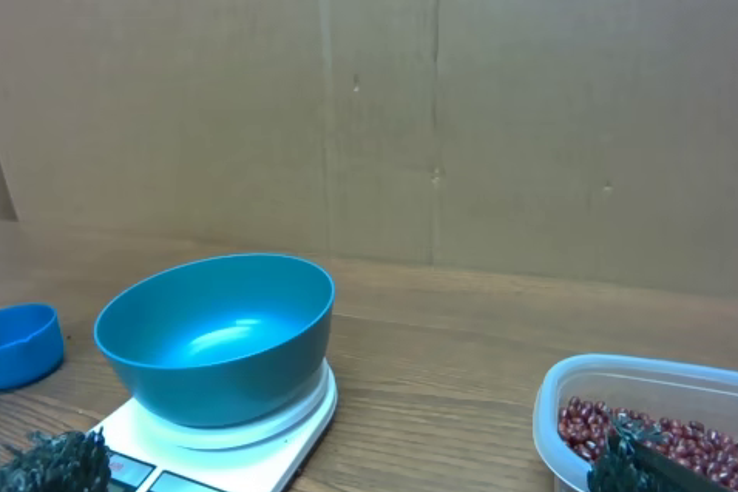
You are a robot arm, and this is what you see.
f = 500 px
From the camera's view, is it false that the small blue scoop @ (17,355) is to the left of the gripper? No
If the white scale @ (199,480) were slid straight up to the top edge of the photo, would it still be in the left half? Yes
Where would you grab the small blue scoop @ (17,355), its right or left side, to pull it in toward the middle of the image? Right
